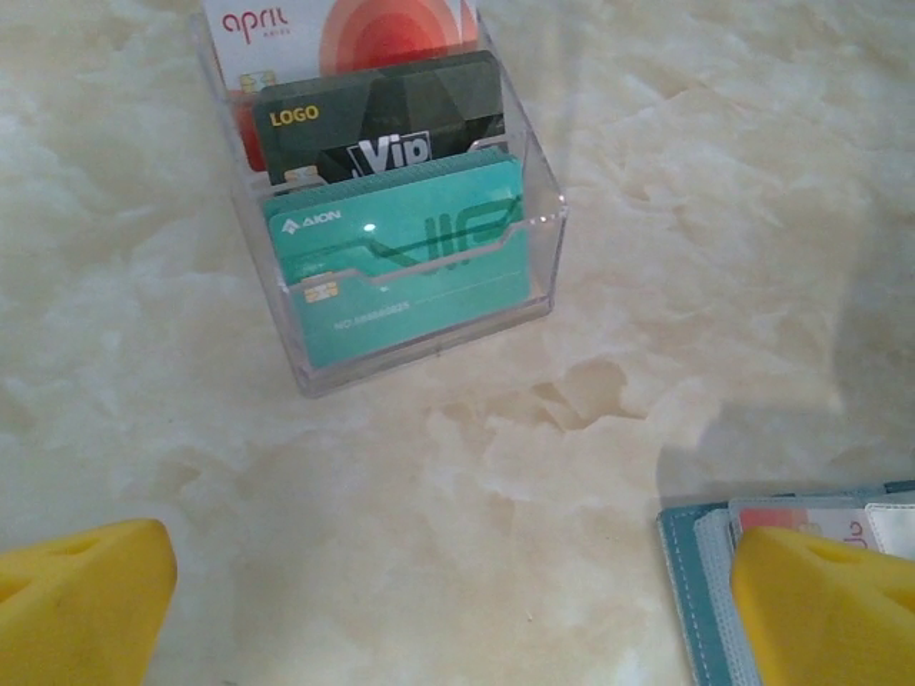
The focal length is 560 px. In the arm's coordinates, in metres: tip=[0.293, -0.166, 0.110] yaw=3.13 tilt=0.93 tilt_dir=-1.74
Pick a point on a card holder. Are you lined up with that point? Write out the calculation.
Card holder: pixel (446, 275)
Going straight down, the gripper lands at: (389, 587)
Offset right in the image ≈ 0.012 m
Offset up in the image ≈ 0.101 m
Image right, in the arm's axes = (cos(yaw), sin(yaw)) = (cos(3.13), sin(3.13)) = (-1.000, 0.012)
Image up, in the arm's axes = (-sin(yaw), cos(yaw)) = (-0.012, -1.000)
Move = offset right * image right + offset up * image up = 0.012 * (-1.000, 0.012) + 0.101 * (-0.012, -1.000) = (-0.013, -0.101) m
New position = tip + move = (0.293, -0.166) + (-0.013, -0.101) = (0.280, -0.267) m
Distance to move = sqrt((-0.013)^2 + (-0.101)^2) = 0.102 m
Lined up (within 0.02 m)? 0.102 >= 0.02, so no
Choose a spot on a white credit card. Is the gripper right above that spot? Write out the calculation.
White credit card: pixel (268, 42)
Going straight down, the gripper lands at: (389, 587)
Offset right in the image ≈ -0.055 m
Offset up in the image ≈ 0.155 m
Image right, in the arm's axes = (cos(yaw), sin(yaw)) = (cos(3.13), sin(3.13)) = (-1.000, 0.012)
Image up, in the arm's axes = (-sin(yaw), cos(yaw)) = (-0.012, -1.000)
Move = offset right * image right + offset up * image up = -0.055 * (-1.000, 0.012) + 0.155 * (-0.012, -1.000) = (0.053, -0.156) m
New position = tip + move = (0.293, -0.166) + (0.053, -0.156) = (0.346, -0.322) m
Distance to move = sqrt(0.053^2 + (-0.156)^2) = 0.165 m
Lined up (within 0.02 m)? 0.165 >= 0.02, so no
